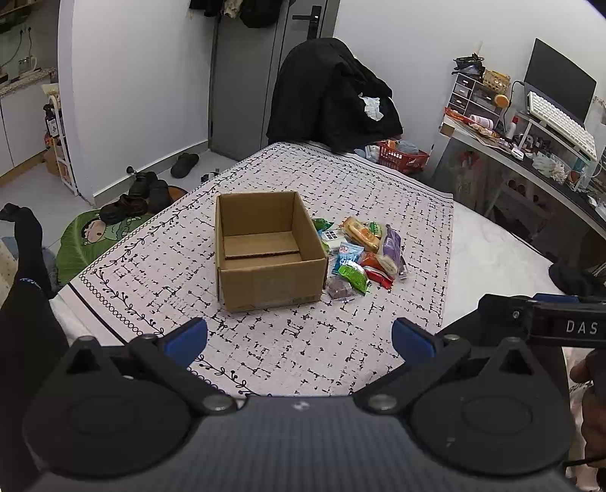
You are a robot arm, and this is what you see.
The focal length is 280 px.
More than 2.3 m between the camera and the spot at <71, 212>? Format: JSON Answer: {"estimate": false}
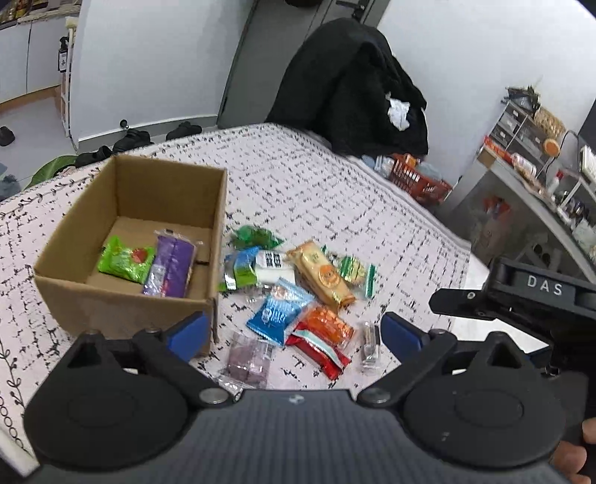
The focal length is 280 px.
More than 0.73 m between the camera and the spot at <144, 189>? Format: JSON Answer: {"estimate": false}
